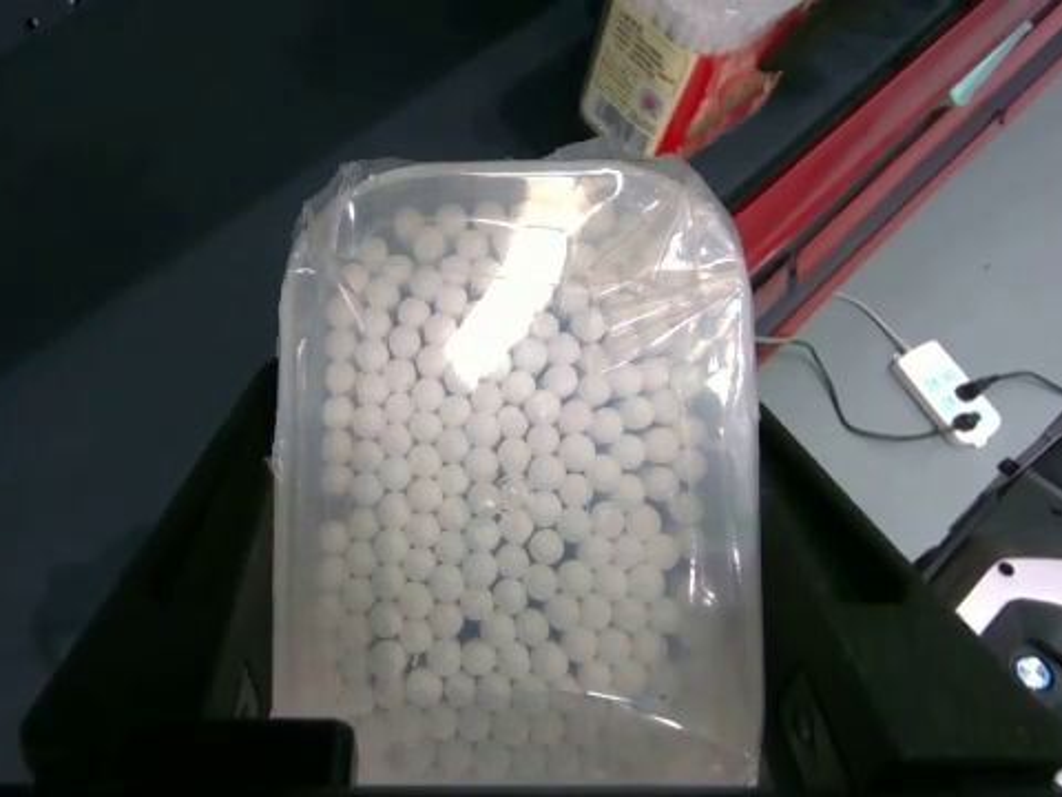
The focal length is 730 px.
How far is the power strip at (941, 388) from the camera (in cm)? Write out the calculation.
Actual size ≈ 18.9 cm
Edges: (910, 350), (984, 441)
Apparent size = √((984 − 910)² + (441 − 350)²) = 117 px
Depth = focal length × actual size ÷ apparent size = 730 × 18.9 ÷ 117 = 117.9 cm
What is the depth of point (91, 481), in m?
0.288
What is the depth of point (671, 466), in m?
0.107
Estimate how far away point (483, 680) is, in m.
0.105
